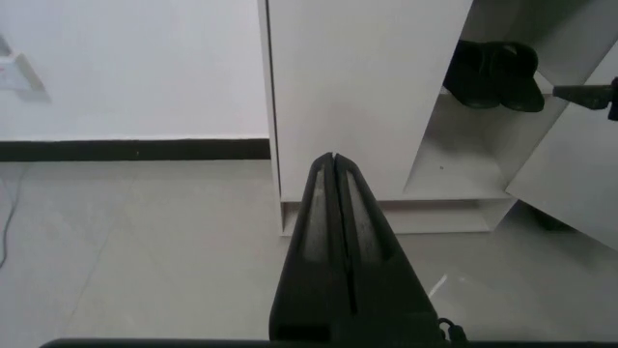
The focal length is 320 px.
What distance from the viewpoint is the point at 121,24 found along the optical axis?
0.689m

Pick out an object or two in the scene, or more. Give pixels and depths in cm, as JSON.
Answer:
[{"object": "black slippers", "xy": [497, 72], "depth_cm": 59.1}]

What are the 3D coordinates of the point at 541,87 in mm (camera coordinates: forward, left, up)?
(589, -450, 172)

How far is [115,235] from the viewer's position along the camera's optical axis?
31.09 inches

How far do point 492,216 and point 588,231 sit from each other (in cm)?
20.4

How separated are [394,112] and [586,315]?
26.60 inches

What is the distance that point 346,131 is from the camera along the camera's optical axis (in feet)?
1.807

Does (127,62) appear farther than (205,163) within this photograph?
No

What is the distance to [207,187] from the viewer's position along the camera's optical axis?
88.4 centimetres

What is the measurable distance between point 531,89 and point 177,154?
0.877 metres

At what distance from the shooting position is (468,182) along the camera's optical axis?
733 millimetres

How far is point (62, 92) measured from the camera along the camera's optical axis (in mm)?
794

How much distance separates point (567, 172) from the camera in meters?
0.602

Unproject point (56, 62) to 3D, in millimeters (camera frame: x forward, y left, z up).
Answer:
(742, 594, 275)

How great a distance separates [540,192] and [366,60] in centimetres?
50.0

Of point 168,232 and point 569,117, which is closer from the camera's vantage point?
point 569,117

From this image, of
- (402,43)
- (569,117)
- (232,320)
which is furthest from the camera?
(232,320)

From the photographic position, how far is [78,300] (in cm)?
69.0
